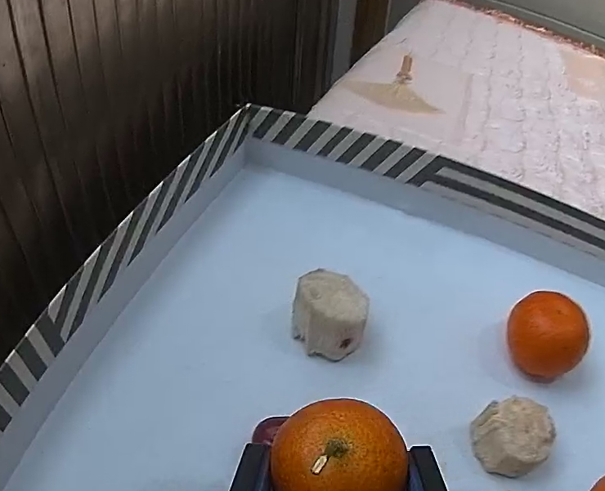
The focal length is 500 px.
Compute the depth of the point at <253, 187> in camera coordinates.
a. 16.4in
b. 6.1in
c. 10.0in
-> c. 10.0in
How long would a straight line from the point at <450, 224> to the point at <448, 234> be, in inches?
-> 0.2in.
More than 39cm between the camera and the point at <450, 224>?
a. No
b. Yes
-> a. No
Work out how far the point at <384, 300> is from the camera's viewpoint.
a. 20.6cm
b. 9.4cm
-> a. 20.6cm
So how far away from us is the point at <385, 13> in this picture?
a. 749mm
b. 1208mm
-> a. 749mm
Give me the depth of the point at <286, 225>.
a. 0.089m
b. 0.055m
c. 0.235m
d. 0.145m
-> c. 0.235m
